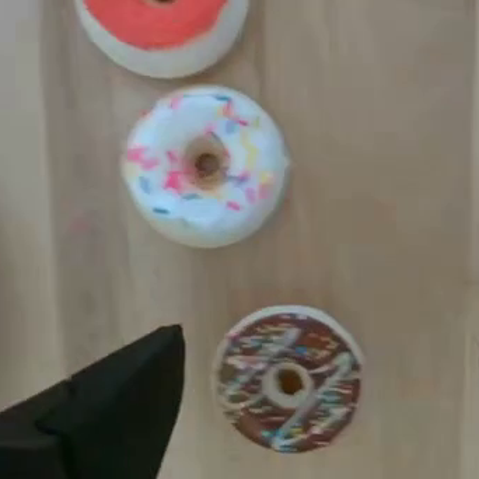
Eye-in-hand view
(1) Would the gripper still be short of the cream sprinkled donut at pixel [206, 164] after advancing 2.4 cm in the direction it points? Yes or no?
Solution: yes
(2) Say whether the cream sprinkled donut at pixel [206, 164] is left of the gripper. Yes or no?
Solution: yes
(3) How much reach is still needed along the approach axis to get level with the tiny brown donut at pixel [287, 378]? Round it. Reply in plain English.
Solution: The gripper's remaining advance to be level with the tiny brown donut at pixel [287, 378] is 1 in.
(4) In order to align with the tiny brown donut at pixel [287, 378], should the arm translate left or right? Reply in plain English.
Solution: With the gripper as reference, the tiny brown donut at pixel [287, 378] sits to the left.
